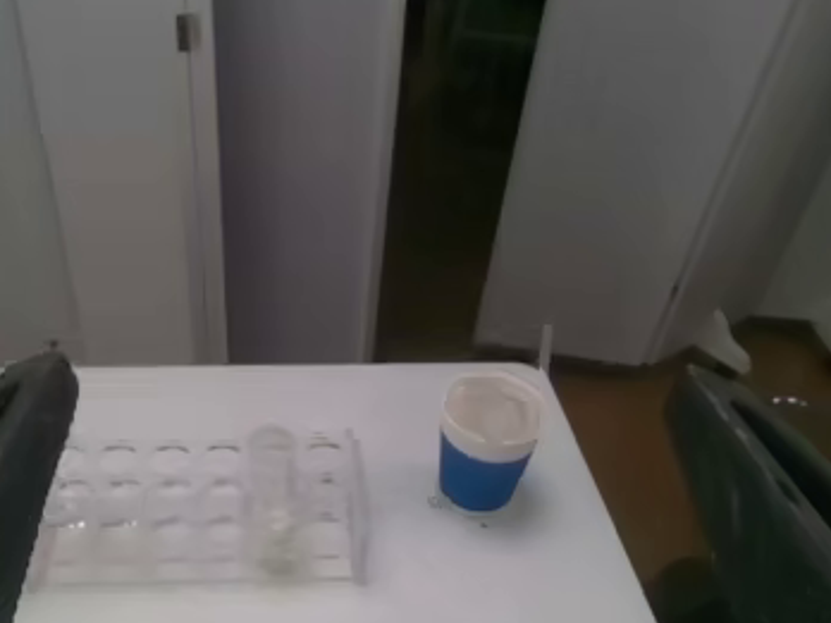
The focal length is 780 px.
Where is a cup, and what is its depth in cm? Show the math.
Location: (493, 402)
Endpoints: (480, 512), (496, 373)
Span in the image = √((496 − 480)² + (512 − 373)²) = 140 px
Actual span ≈ 10.6 cm
Depth = focal length × actual span / span in the image = 780 × 10.6 / 140 = 59.1 cm
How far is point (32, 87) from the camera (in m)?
1.223
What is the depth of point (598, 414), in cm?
172.5
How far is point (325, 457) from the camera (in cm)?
55.6
